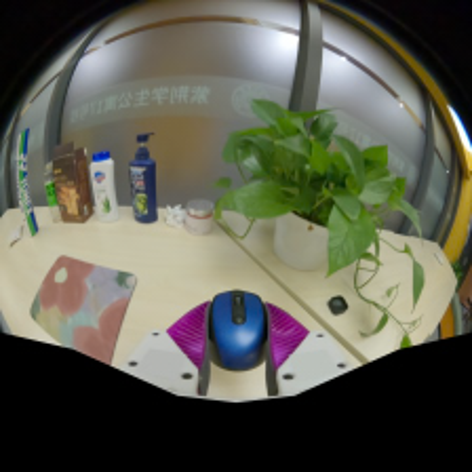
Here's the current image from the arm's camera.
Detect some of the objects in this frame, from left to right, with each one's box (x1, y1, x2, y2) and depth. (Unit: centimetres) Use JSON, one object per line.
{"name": "white bottle", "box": [91, 152, 118, 221], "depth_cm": 35.3}
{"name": "dark blue pump bottle", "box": [129, 133, 158, 223], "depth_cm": 37.8}
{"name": "crumpled white tissue", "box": [166, 204, 185, 228], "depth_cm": 47.7}
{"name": "white jar", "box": [183, 200, 213, 236], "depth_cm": 42.8}
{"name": "green potted plant", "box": [215, 99, 424, 348], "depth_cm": 30.2}
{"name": "small black square object", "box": [329, 295, 348, 314], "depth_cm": 30.8}

